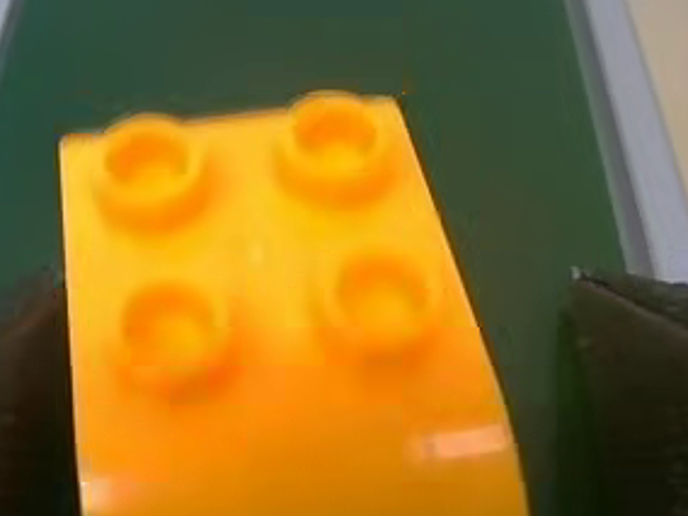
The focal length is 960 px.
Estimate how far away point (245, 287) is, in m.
0.080
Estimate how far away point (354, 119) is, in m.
0.087
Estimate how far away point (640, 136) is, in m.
0.119
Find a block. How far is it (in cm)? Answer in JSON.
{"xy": [282, 403], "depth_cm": 7.4}
